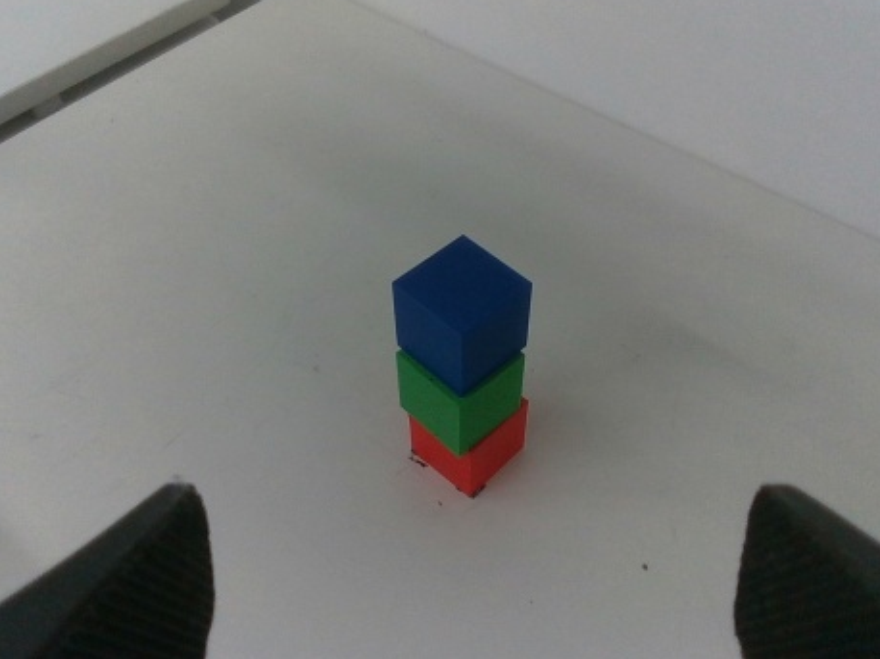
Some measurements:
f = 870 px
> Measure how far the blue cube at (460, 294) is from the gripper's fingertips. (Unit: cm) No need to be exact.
28
